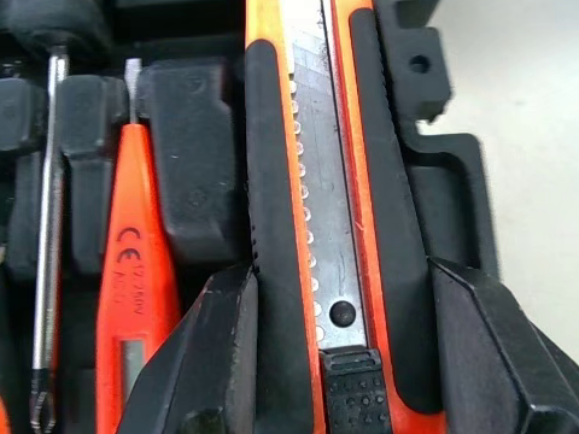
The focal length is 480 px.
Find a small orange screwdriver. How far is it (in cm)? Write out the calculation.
Position in the image: (132, 268)
Edge pixels: (104, 264), (173, 272)
Span in the image = sqrt((173 - 104)^2 + (272 - 264)^2) = 69 px
True span ≈ 1.5 cm
Distance from the camera = focal length * true span / span in the image = 480 * 1.5 / 69 = 10.4 cm
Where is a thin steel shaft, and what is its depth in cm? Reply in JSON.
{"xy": [44, 263], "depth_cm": 10.3}
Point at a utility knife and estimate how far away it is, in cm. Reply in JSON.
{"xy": [335, 263], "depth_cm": 9.5}
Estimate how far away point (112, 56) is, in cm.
12.5
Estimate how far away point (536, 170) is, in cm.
12.0
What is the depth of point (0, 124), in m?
0.107
